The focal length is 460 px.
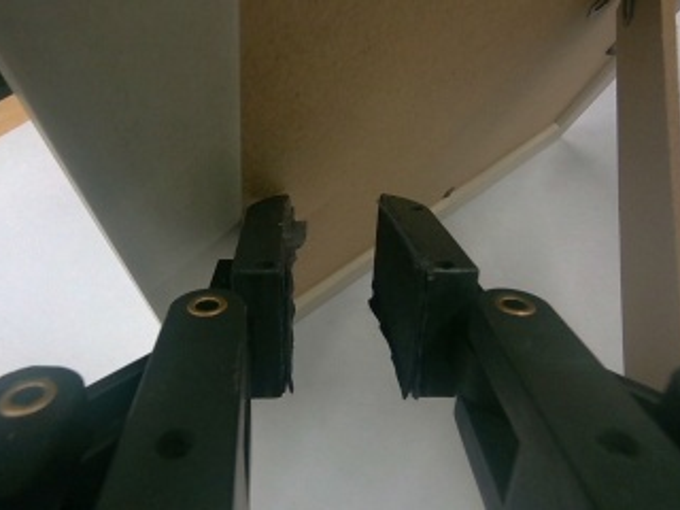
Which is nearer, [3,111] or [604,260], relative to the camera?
[604,260]

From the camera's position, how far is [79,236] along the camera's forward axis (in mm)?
253

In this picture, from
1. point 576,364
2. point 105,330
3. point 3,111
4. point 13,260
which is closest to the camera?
point 576,364

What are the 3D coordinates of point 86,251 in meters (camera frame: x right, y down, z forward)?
(-0.141, -0.002, 0.246)

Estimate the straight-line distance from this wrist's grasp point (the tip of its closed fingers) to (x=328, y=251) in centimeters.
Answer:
7.9

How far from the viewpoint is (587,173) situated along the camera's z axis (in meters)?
0.27

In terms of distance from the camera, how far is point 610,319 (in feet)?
0.69

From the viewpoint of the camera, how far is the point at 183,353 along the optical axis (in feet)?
0.21

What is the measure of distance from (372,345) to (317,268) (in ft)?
0.14

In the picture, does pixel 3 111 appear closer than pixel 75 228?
No

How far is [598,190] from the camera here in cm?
26.3

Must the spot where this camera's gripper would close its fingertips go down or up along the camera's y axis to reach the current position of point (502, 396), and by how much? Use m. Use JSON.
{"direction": "down", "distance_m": 0.024}

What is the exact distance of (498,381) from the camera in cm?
6.7

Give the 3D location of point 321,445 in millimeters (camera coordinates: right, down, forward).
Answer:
(-7, 73, 177)

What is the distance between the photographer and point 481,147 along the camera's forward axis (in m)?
0.22

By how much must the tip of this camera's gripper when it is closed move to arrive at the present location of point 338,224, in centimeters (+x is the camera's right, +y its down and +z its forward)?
(0.3, -0.7, 6.2)

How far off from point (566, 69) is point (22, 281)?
0.29 m

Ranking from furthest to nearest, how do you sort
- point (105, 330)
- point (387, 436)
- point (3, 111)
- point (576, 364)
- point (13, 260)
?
point (3, 111), point (13, 260), point (105, 330), point (387, 436), point (576, 364)

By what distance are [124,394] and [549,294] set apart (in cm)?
19.8

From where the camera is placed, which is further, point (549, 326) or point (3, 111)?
point (3, 111)

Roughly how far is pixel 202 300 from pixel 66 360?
6.56 inches

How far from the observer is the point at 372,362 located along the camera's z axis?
199mm

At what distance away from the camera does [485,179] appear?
0.848 feet

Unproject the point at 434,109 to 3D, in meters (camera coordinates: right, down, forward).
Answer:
(0.032, -0.049, 0.158)

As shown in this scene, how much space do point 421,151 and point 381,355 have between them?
0.09m

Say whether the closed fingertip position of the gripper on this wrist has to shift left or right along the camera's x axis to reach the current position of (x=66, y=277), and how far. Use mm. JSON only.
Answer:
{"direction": "left", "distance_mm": 141}
